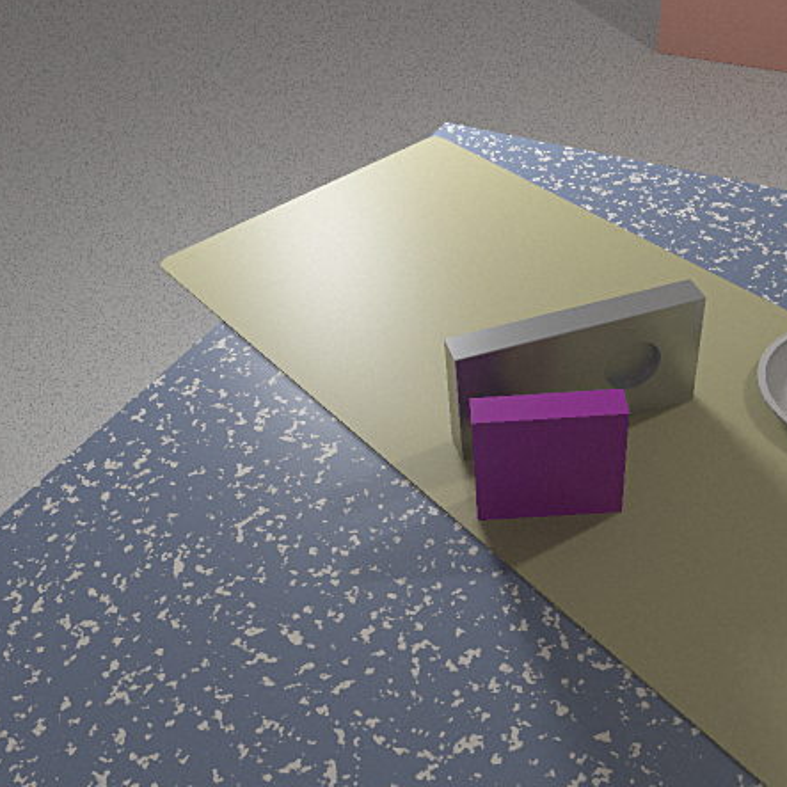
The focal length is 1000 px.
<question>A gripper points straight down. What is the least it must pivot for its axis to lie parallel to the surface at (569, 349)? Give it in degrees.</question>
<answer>0</answer>
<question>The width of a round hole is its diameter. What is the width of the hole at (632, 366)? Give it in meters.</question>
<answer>0.038</answer>
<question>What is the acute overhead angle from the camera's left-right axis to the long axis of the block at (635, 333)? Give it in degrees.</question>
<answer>15</answer>
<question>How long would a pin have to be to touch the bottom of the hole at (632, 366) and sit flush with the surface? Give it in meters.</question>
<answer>0.008</answer>
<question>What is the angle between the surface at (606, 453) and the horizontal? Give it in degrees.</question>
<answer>90</answer>
